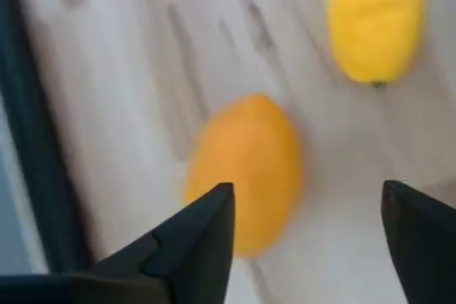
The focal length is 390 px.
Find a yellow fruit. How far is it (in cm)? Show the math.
Pixel: (373, 10)
Edge pixels: (325, 9), (425, 2)
Size in the image = √((425 - 325)² + (9 - 2)²) = 100 px
Actual size ≈ 4.2 cm
Distance from the camera = focal length × actual size / size in the image = 390 × 4.2 / 100 = 16.4 cm
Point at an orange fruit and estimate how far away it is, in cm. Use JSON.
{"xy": [243, 173], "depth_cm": 16.9}
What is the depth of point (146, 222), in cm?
23.4
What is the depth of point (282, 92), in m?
0.216
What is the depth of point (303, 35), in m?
0.214
